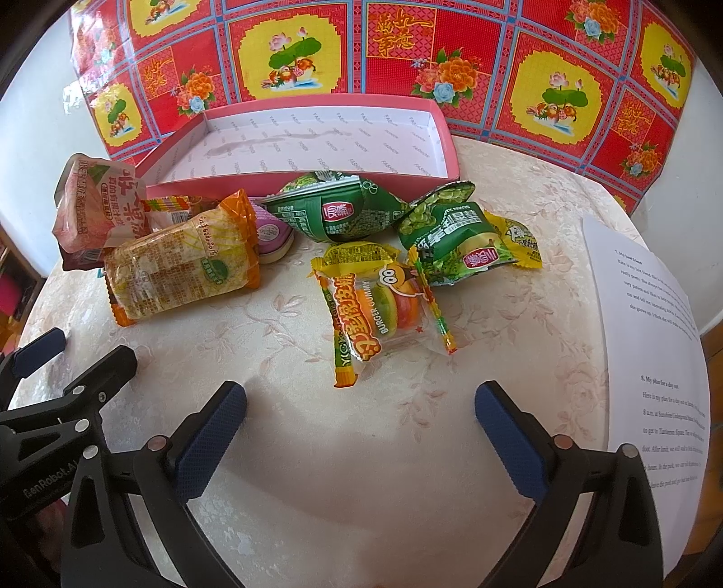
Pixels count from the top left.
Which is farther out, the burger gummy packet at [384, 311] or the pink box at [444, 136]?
Farther: the pink box

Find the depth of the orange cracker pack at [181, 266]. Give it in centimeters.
About 11.3 centimeters.

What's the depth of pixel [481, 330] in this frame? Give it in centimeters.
13.0 centimeters, roughly.

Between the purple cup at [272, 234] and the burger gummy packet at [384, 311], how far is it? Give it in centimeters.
Best guess: 7.5 centimeters.

